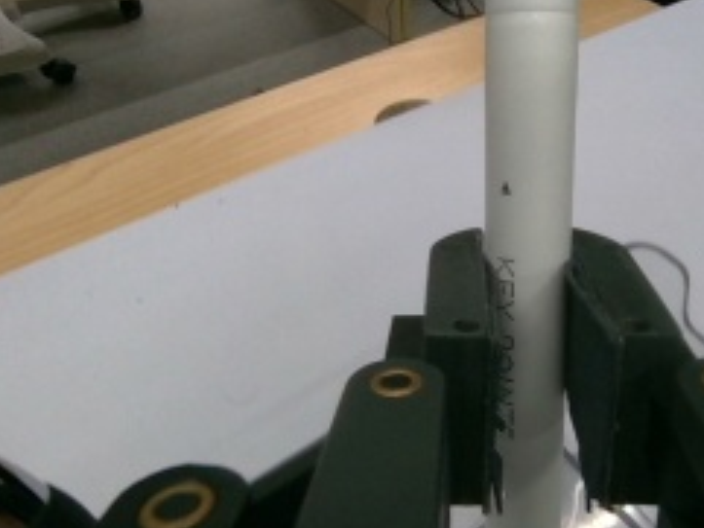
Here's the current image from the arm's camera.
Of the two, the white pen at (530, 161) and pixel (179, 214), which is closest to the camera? Should be the white pen at (530, 161).
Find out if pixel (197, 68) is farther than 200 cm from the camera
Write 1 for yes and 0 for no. 0
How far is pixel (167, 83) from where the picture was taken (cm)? Around 160.7 cm.
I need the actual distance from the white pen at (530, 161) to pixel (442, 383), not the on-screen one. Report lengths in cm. approx 3.4 cm
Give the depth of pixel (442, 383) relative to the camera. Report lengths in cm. 7.1 cm or so.
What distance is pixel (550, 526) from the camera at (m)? About 0.101 m.
